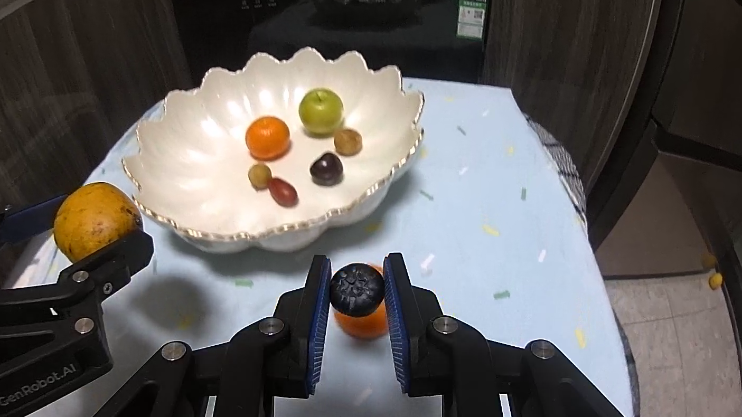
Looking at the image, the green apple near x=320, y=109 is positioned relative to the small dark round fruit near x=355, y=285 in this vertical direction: up.
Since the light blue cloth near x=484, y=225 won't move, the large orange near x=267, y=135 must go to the right in the image to meet it.
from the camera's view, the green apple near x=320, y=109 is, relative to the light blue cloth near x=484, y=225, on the left.
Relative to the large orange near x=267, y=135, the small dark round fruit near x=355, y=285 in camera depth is closer.
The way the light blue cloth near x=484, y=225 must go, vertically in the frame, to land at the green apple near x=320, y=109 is up.
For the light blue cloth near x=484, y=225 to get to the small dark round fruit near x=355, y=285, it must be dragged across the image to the left.
